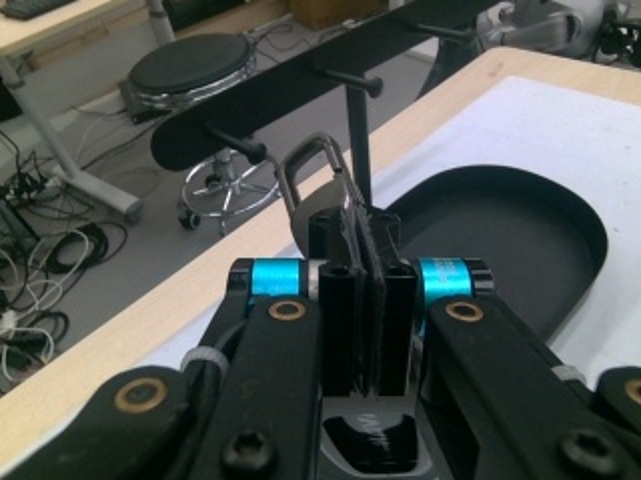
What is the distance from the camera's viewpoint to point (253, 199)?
1.443 m

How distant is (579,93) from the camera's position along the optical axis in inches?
19.88

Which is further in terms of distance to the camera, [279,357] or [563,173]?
[563,173]

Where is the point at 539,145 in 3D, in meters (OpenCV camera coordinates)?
(0.224, -0.097, 0.447)

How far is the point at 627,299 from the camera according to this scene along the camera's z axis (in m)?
0.311

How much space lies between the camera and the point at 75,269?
1.304m

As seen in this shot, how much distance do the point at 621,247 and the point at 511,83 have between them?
0.919ft

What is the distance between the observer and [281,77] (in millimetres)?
204

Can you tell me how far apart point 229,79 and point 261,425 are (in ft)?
3.284

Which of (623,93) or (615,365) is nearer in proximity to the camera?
(615,365)

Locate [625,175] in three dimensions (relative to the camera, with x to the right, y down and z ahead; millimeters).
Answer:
(280, -60, 400)

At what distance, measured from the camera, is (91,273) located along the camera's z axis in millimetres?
1300

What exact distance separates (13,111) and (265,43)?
4.286 feet

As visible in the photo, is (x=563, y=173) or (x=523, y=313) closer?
(x=523, y=313)

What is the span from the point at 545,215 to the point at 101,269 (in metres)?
1.279

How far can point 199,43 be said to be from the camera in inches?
43.30

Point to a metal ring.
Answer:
[317, 173]

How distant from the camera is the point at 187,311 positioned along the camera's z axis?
0.360 m
